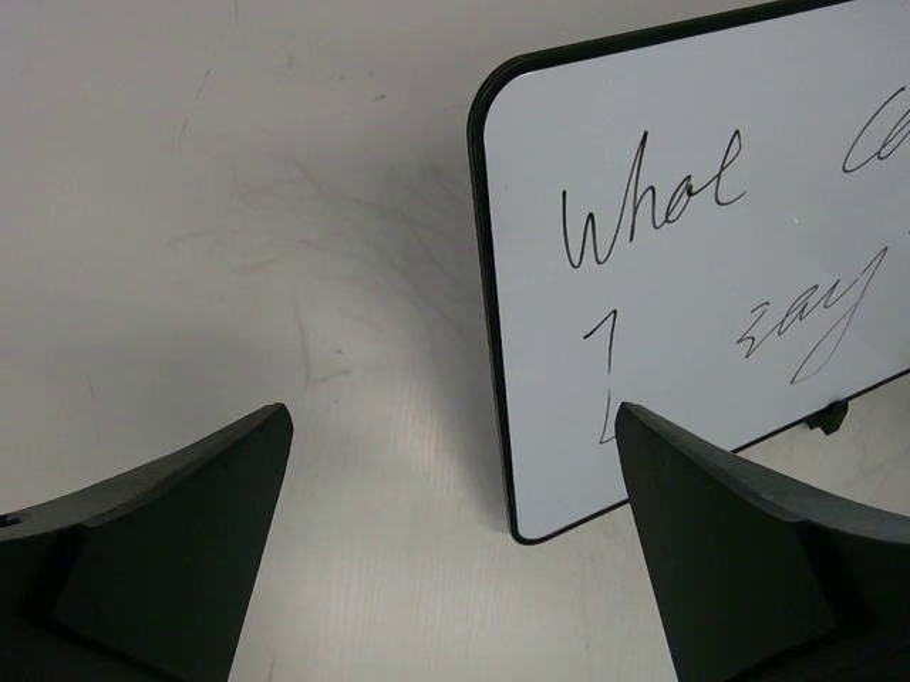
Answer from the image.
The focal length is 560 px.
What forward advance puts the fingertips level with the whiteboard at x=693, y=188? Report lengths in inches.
5.8 in along the approach axis.
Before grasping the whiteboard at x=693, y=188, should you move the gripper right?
Yes
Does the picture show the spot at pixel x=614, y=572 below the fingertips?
Yes.
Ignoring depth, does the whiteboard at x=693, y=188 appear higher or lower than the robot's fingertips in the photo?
In the photo, the whiteboard at x=693, y=188 appears higher than the robot's fingertips.
